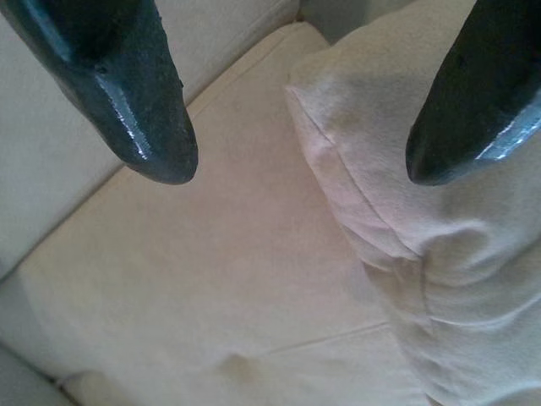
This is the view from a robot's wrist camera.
Query: Work out how far the point at column 69, row 244 is from the camera's viewpoint. In centimeters, please. No need to be exact. Digits only.
Result: 50
Query: The point at column 506, row 137 is it farther from camera than the point at column 383, row 393?
Result: No.
Query: Distance between the point at column 270, row 153 and the point at column 506, row 137 please
In centimeters, please. No need to be exact. Digits only.
Result: 22
Query: checking depth order, the point at column 286, row 352 or the point at column 294, row 238 nearer the camera?
Result: point at column 294, row 238
Query: How far is the point at column 383, row 393 away from the point at column 294, row 238? In centimeters, please. No need to be exact. Digits only.
Result: 23
Query: What is the direct line distance between the point at column 286, row 352 and the point at column 106, row 267? In centimeters, please. No need to be exact. Digits only.
Result: 28
Query: Distance of the point at column 106, row 267 from the lens? In centimeters, please. No need to be exact. Digits only.
Result: 48
